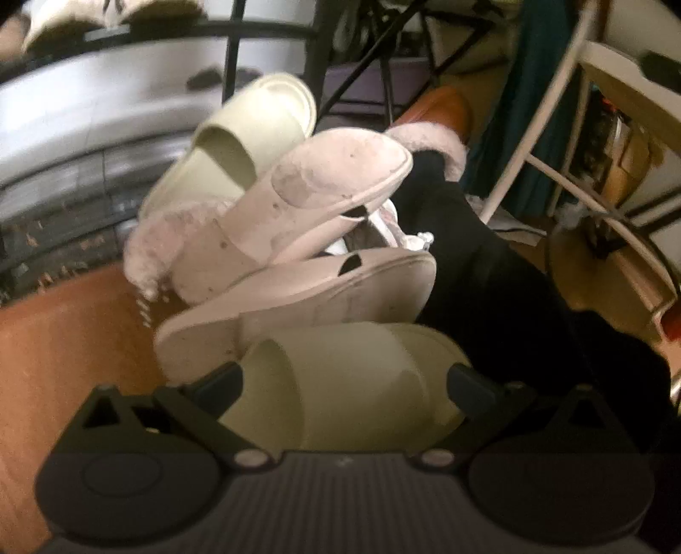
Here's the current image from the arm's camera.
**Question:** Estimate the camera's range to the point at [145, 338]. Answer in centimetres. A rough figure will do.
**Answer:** 24 cm

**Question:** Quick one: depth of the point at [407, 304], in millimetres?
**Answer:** 274 mm

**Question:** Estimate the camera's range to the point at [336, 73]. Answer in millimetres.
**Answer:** 793 mm

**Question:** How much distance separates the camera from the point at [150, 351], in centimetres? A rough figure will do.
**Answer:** 24 cm

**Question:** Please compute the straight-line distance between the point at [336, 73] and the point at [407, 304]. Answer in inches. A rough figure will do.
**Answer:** 33 in

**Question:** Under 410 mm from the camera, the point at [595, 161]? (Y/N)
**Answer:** N

